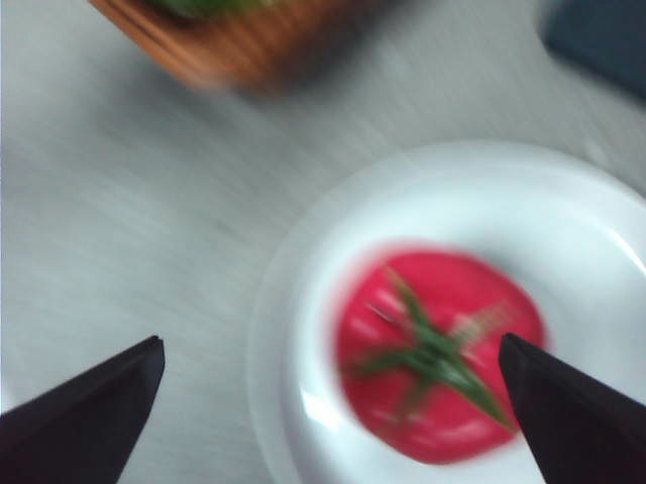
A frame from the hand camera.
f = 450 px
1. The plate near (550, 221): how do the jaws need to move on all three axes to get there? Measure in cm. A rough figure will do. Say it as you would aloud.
Right by ten centimetres, up by one centimetre, forward by nine centimetres
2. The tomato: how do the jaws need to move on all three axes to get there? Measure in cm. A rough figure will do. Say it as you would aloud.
Right by four centimetres, down by five centimetres, forward by two centimetres
